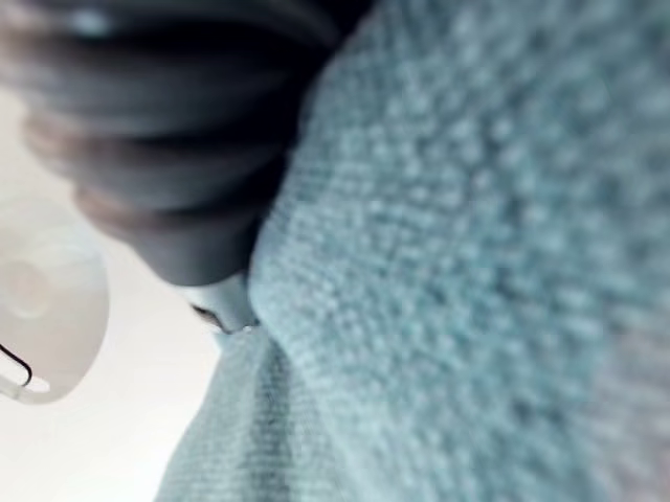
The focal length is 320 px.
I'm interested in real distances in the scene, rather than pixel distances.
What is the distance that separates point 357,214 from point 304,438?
5.4cm

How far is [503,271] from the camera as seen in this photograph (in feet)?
0.15

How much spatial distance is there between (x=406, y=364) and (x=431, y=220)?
26 millimetres

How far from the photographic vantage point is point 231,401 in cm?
8.7

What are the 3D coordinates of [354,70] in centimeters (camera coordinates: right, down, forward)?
(0.5, -3.7, 6.0)

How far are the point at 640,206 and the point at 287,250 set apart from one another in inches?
2.44

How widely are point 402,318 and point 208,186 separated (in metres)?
0.05

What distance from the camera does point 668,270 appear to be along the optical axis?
0.112 feet

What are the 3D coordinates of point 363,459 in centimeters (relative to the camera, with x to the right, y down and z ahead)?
(0.8, 4.0, 6.4)

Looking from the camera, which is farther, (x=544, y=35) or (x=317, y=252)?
(x=317, y=252)

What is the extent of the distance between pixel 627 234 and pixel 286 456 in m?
0.08

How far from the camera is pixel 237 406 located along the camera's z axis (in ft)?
0.28

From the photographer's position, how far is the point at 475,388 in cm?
4.9

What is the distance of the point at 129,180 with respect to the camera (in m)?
0.07

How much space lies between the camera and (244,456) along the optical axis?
0.08 metres

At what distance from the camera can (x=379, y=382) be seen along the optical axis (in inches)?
2.40

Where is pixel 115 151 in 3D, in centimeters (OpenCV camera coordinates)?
(-4.3, -2.3, 6.4)

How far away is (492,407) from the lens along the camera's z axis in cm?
4.8

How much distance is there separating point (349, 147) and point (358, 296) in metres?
0.03

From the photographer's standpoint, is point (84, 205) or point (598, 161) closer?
point (598, 161)
